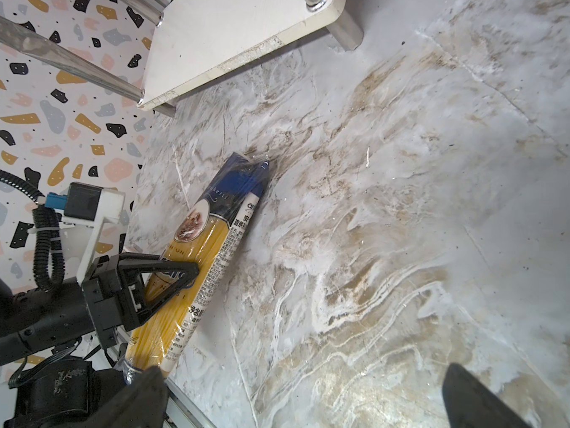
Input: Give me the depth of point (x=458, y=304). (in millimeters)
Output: 193 mm
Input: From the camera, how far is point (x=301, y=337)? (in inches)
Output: 11.2 in
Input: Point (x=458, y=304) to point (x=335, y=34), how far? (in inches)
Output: 10.5 in
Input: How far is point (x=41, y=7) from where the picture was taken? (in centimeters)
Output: 63.5 cm
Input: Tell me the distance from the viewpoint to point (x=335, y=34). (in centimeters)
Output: 29.6 cm
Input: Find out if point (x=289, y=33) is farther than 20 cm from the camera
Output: yep
